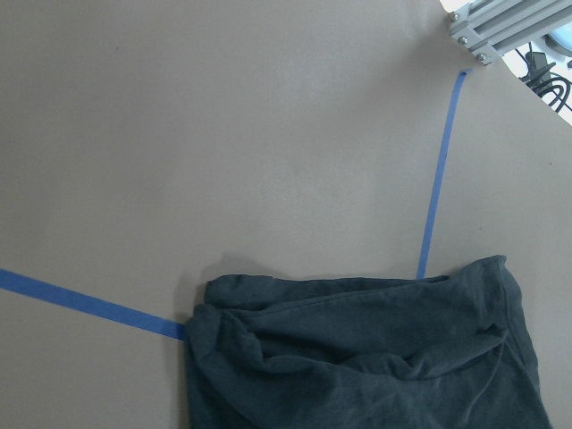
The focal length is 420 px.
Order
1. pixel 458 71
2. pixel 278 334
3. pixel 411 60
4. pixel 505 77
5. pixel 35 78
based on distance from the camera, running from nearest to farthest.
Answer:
pixel 35 78, pixel 278 334, pixel 411 60, pixel 458 71, pixel 505 77

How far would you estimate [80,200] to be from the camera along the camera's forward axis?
0.258 metres

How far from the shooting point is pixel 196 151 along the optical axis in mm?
298

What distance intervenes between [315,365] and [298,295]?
0.170 ft

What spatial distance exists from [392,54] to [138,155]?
0.269 metres

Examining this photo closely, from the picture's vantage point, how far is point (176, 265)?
282 millimetres

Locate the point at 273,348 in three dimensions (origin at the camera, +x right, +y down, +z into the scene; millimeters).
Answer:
(-9, 94, 299)

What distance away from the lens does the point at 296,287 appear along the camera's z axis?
313 millimetres

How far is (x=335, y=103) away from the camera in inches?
14.40

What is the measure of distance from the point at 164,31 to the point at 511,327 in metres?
0.424

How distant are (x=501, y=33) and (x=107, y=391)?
47.8 cm

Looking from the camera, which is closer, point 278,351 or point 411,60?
point 278,351

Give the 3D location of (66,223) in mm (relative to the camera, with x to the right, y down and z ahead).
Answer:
(-134, 4, 253)

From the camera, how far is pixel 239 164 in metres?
0.314

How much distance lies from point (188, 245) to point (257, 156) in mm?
88

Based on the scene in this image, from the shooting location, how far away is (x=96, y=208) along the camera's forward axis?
262 mm

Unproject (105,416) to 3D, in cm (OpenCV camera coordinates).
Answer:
(-10.9, 12.0, 24.9)

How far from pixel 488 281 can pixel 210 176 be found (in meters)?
0.302

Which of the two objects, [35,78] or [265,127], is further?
[265,127]

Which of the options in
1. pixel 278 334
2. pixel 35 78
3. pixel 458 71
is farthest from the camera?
pixel 458 71

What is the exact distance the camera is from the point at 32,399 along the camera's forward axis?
0.233m

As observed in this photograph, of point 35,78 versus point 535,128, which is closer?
point 35,78

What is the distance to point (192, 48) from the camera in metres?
0.307
